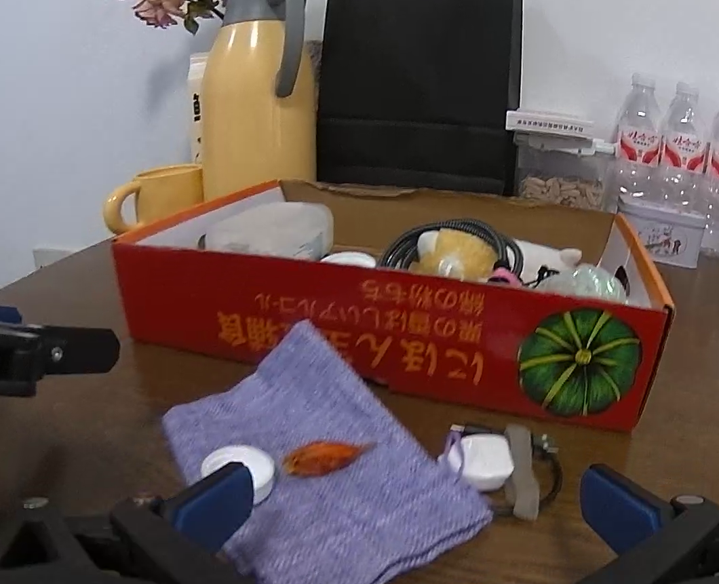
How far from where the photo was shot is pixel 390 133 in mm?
619

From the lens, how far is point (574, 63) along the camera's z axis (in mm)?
592

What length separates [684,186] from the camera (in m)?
0.538

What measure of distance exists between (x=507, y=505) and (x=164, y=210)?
533mm

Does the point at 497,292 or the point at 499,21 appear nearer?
the point at 497,292

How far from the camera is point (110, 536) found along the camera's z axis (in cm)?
7.7

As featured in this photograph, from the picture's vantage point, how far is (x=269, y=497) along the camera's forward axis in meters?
0.187

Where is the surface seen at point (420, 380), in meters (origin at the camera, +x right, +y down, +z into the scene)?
(0.031, 0.045, 0.255)

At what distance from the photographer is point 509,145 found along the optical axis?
0.564 m

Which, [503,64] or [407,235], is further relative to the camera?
[503,64]

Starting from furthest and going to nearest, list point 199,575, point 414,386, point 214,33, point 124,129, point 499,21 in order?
point 124,129, point 214,33, point 499,21, point 414,386, point 199,575

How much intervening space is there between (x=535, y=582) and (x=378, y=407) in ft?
0.344

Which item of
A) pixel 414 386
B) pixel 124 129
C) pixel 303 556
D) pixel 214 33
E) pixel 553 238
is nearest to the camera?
pixel 303 556

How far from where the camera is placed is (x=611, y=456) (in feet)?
0.682

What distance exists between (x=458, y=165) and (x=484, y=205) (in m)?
0.180

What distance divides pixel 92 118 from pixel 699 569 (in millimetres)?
1206

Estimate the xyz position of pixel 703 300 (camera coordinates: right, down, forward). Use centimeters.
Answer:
(32.6, 0.0, 40.1)

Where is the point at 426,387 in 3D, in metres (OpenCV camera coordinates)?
(0.034, 0.049, 0.255)

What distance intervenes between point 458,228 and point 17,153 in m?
1.342

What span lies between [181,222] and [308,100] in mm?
266

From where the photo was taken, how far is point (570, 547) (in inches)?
6.30

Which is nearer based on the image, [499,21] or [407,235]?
[407,235]

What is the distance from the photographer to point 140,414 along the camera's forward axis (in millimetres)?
250
